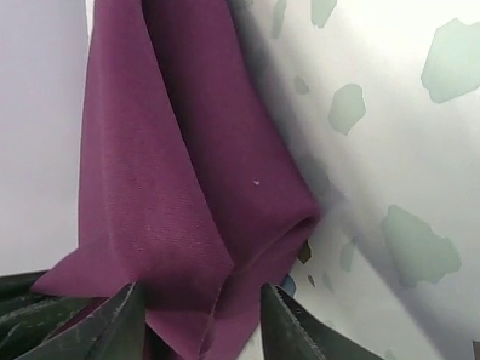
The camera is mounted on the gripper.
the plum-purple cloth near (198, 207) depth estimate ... 15 cm
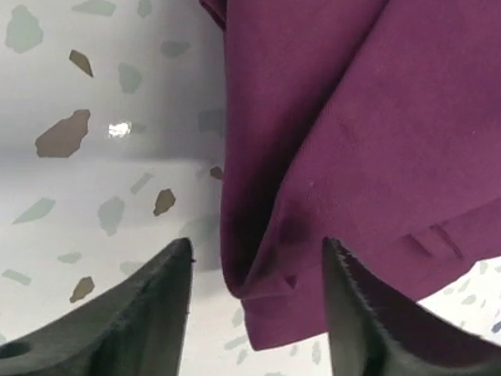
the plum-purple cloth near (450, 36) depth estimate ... 20 cm
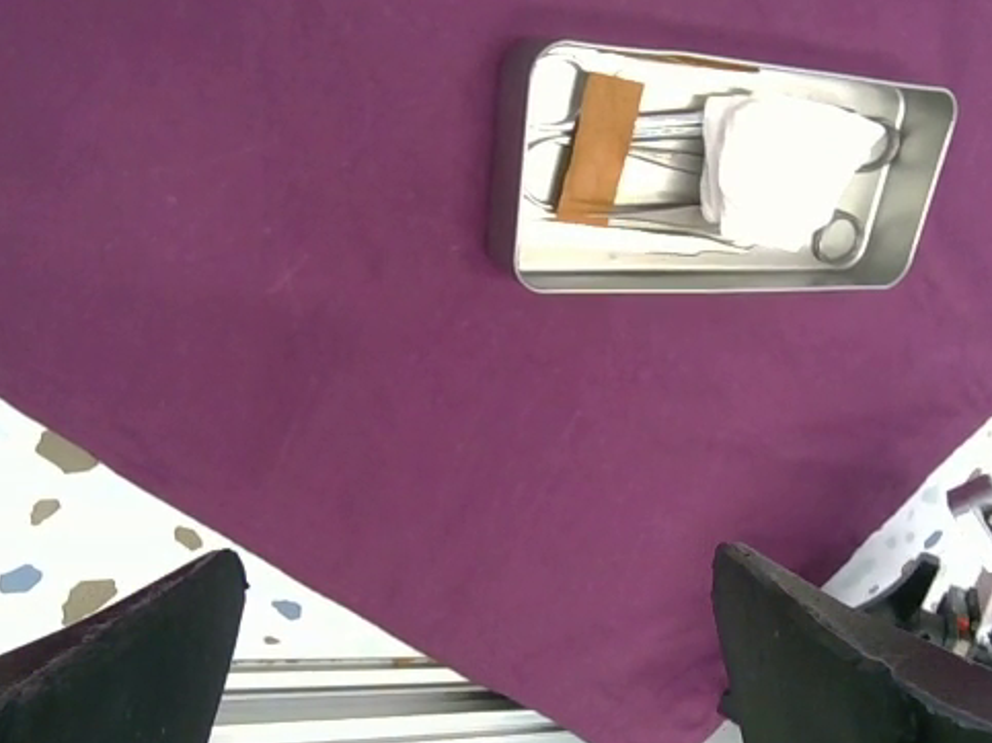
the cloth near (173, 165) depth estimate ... 26 cm
